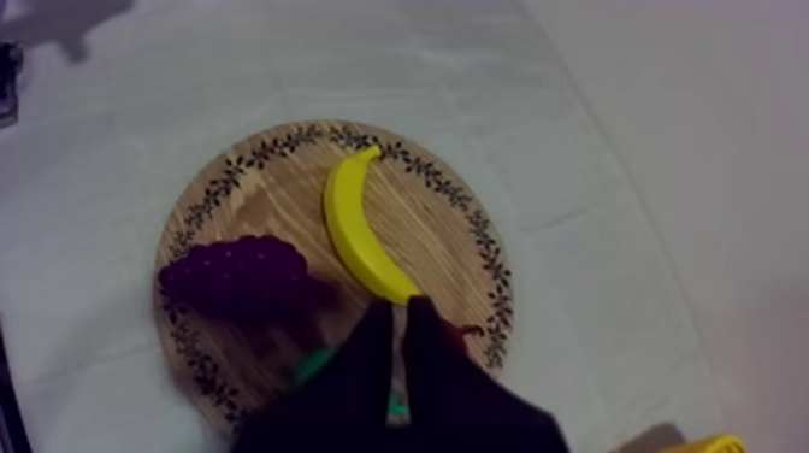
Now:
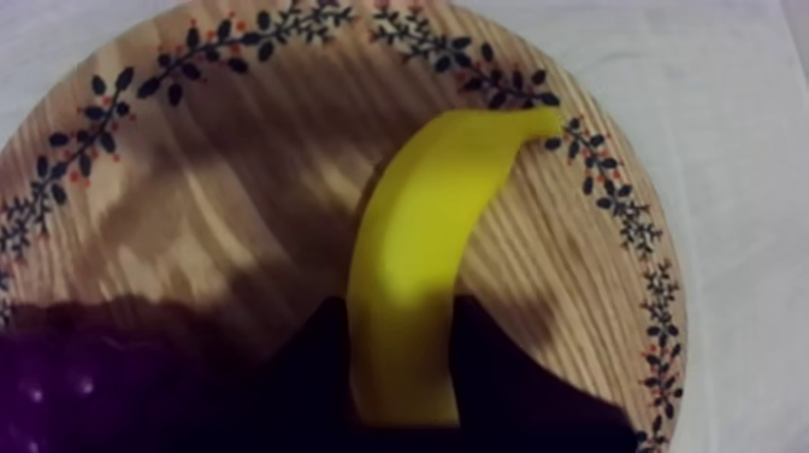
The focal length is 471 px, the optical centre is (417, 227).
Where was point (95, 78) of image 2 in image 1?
[227, 160]
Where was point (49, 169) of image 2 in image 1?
[211, 193]
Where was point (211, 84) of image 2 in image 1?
[274, 161]
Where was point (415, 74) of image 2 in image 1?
[348, 151]
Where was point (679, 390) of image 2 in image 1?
[507, 271]
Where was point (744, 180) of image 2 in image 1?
[531, 174]
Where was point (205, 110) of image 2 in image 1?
[273, 171]
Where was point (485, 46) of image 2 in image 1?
[374, 137]
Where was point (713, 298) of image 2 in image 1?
[522, 233]
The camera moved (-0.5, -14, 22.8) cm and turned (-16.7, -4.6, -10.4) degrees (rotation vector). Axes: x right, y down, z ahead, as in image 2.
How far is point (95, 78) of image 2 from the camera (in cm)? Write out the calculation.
Same point in image 1: (227, 160)
Lens distortion: too large to triangulate
Depth by eye ≈ 12.2 cm
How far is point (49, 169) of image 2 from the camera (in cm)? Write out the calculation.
Same point in image 1: (211, 193)
Lens distortion: too large to triangulate
Depth by eye ≈ 11.8 cm
